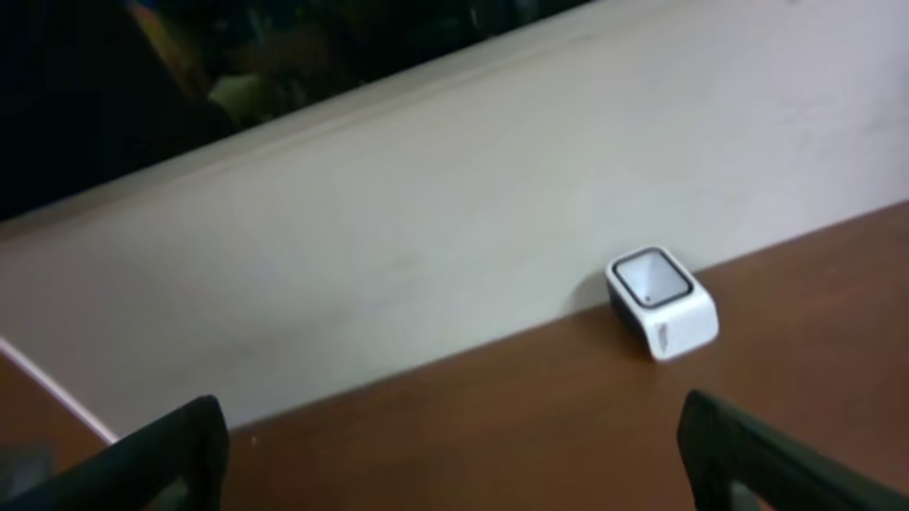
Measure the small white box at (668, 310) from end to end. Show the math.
Real size ≈ 14.1 cm
Endpoints: (622, 256), (698, 345)
Apparent size = sqrt((698 - 622)^2 + (345 - 256)^2) = 117 px
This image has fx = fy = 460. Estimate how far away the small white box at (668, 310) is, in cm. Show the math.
Distance = focal length * real size / apparent size = 460 * 14.1 / 117 = 55.4 cm
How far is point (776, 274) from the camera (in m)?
0.610
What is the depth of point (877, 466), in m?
0.383
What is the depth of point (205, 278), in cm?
61.7
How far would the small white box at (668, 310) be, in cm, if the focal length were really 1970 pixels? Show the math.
Distance = focal length * real size / apparent size = 1970 * 14.1 / 117 = 237.4 cm
